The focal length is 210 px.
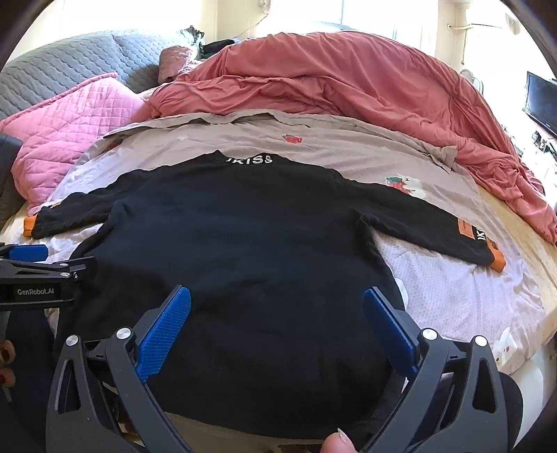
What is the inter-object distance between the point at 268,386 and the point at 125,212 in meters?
0.320

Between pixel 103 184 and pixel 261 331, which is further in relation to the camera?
pixel 103 184

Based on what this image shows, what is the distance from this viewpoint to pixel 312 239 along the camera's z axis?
0.273 m

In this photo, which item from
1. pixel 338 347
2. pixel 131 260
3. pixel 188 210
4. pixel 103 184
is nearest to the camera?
pixel 338 347

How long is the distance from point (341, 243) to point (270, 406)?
207mm

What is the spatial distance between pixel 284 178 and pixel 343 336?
28.0cm

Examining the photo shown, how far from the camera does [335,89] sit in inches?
23.26

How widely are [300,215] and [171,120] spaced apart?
56.4 centimetres

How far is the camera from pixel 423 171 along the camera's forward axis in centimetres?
46.2

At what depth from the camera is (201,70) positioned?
0.685 metres

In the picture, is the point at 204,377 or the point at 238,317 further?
the point at 238,317

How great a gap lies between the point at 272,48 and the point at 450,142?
2.293 feet

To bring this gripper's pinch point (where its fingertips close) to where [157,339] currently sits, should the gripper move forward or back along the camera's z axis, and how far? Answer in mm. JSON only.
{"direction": "back", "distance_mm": 59}

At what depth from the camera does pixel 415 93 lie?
56.2cm

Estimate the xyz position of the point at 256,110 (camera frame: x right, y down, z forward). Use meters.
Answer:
(-0.065, -0.368, 0.591)

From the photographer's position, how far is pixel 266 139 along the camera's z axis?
0.499 meters

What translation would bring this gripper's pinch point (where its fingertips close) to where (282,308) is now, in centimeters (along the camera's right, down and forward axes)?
(0.5, 4.1, 7.0)

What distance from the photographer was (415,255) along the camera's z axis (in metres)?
0.259

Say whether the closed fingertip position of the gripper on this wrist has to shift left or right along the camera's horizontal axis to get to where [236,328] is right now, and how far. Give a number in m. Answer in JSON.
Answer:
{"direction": "left", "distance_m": 0.039}

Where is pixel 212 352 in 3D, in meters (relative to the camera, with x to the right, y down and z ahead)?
(-0.057, 0.110, 0.162)

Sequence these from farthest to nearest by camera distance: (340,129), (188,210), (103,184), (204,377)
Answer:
(340,129), (103,184), (188,210), (204,377)

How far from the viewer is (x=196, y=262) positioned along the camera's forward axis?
22.7cm

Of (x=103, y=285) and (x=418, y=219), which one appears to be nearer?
(x=103, y=285)

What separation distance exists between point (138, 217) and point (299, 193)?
0.856ft

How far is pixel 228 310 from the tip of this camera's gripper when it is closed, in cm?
8.9

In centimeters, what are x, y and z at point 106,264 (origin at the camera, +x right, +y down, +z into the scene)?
(-21.2, 4.3, 20.0)

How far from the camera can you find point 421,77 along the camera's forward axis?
0.541 meters
